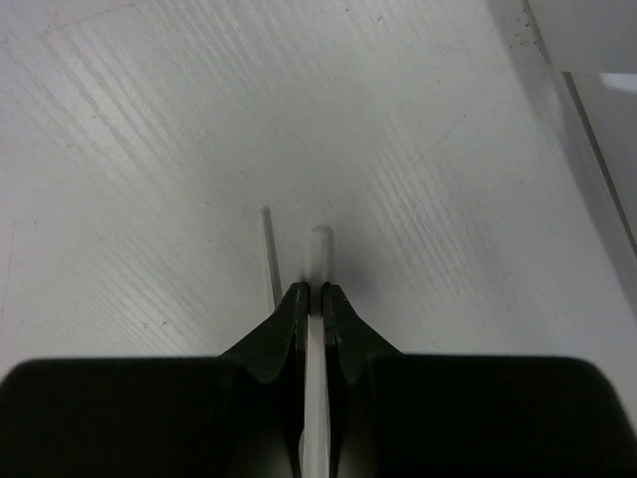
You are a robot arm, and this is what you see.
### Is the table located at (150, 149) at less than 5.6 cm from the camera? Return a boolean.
false

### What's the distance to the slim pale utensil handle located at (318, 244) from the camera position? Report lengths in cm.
~14.2 cm

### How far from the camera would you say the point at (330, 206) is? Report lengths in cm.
~13.6 cm

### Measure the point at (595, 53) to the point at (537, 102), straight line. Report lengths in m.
~0.025 m

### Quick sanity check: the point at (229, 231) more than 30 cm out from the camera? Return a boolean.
false

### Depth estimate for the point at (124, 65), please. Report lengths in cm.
~11.8 cm

